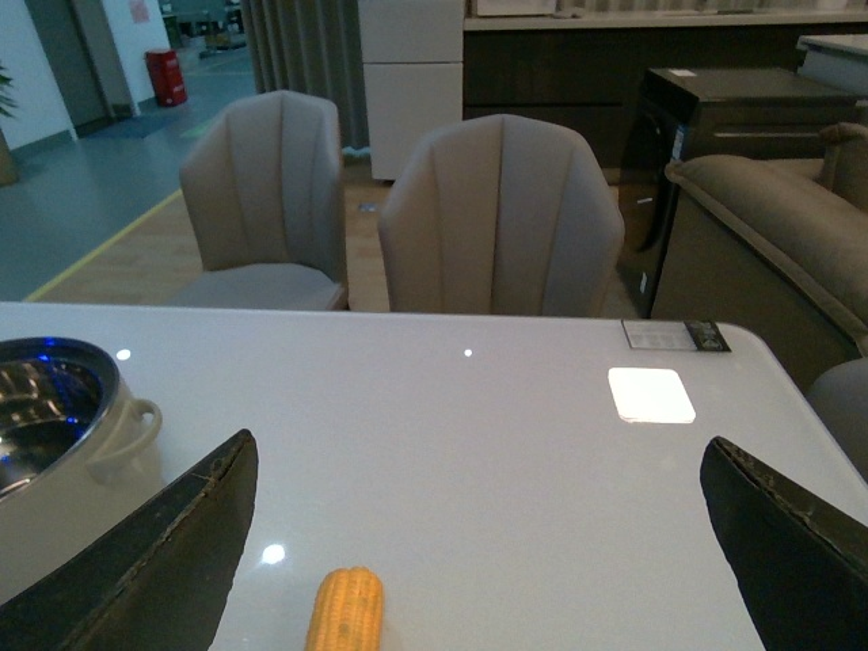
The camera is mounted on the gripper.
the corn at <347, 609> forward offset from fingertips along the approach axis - 15.3 centimeters
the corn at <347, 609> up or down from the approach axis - down
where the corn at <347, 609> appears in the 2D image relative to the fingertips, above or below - below
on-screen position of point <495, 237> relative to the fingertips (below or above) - above
